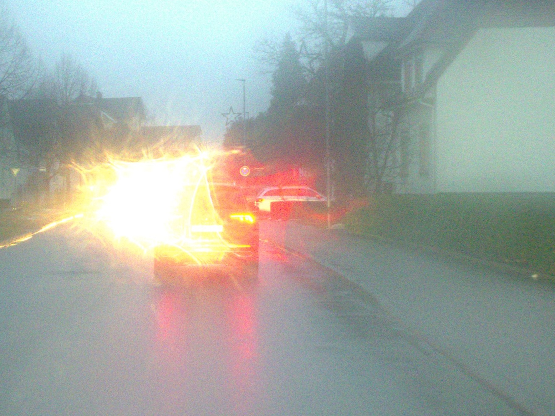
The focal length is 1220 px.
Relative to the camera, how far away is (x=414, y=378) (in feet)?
33.5

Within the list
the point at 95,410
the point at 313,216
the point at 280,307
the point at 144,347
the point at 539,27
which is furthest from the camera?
the point at 313,216

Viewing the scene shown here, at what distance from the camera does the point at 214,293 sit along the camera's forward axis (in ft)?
65.5

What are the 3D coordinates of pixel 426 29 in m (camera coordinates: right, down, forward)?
(5.38, -6.37, 44.02)

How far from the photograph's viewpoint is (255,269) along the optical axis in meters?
20.0

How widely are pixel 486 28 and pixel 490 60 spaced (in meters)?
1.11

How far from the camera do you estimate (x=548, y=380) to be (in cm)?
966

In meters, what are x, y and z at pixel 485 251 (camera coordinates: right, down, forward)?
(3.65, 0.75, 21.51)

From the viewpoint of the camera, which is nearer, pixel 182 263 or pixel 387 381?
pixel 387 381

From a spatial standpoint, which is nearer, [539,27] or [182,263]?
[182,263]

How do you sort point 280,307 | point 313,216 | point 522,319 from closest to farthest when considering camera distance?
point 522,319 → point 280,307 → point 313,216

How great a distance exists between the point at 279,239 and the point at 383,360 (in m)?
8.95

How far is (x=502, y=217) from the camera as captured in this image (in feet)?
68.3

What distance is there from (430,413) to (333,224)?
34.4 m

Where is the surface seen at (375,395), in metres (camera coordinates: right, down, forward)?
(0.76, 1.43, 9.43)

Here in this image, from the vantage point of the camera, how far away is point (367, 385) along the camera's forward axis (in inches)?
387

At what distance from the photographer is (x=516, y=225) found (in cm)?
1976

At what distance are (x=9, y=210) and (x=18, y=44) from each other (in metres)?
6.94

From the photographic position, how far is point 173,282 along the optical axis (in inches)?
784

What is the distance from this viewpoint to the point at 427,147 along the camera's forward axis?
45524 mm

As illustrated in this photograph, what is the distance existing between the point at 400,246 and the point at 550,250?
11415 mm

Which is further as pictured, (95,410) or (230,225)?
(230,225)

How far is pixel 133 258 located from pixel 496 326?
803cm
